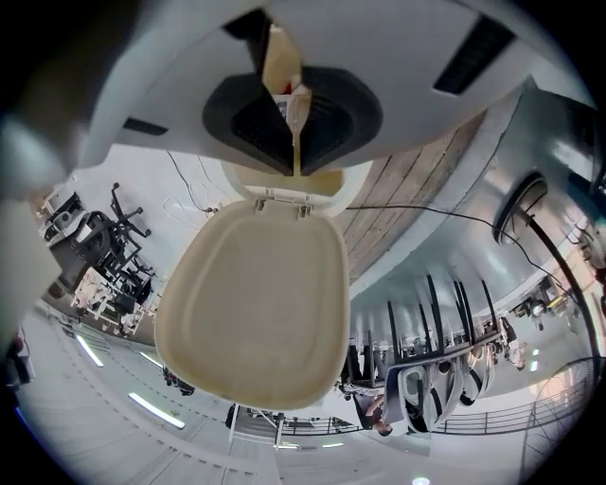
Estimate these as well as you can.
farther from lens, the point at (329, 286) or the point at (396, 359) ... the point at (396, 359)
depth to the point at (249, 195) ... 19.8 centimeters
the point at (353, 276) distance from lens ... 85.7 centimeters
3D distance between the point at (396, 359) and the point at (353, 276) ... 57.0 centimeters
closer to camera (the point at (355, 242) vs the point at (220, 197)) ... the point at (355, 242)
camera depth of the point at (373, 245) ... 65.3 centimeters
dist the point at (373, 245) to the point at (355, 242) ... 9.6 centimeters
